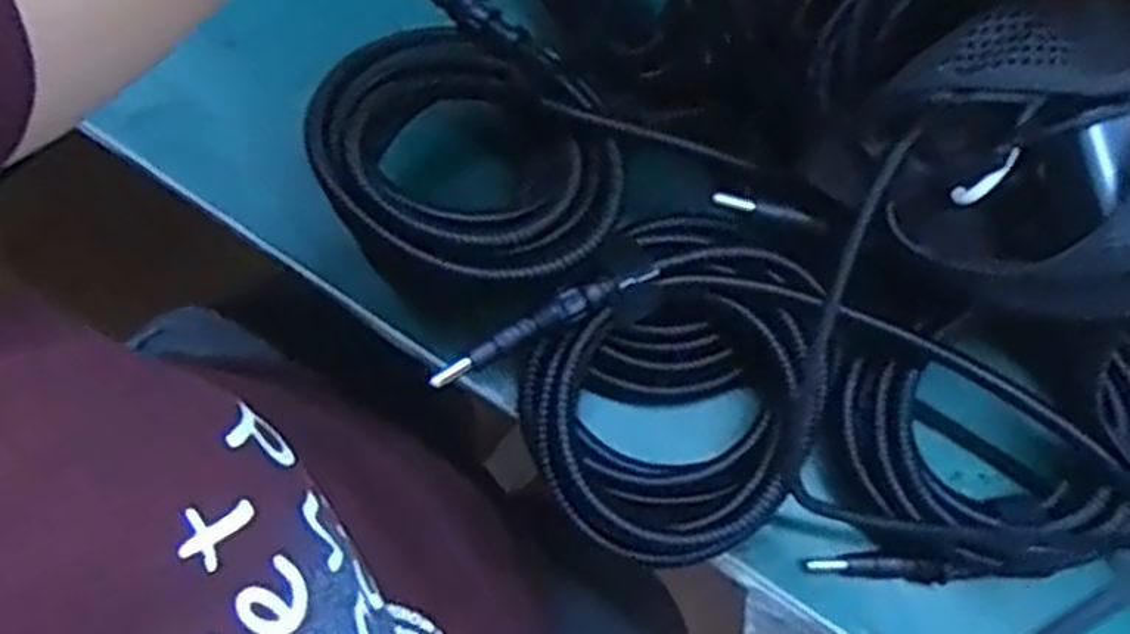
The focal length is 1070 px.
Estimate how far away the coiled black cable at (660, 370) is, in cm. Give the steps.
Opposite edges: (670, 216), (670, 567)
Physical size ≈ 13.3 cm
Size in the image = 567 - 216 = 351 px
Depth = focal length · physical size / size in the image = 1070 · 13.3 / 351 = 40.5 cm
